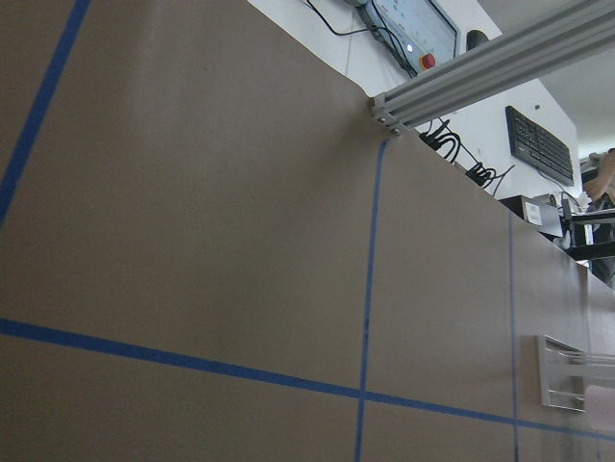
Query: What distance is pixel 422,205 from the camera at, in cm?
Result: approx. 69.0 centimetres
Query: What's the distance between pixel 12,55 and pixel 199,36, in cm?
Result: approx. 18.0 centimetres
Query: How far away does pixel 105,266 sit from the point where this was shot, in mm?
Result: approx. 361 millimetres
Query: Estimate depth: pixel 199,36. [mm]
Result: approx. 462 millimetres
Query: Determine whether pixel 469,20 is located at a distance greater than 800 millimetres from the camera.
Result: yep
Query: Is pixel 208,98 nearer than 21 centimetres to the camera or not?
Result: nope
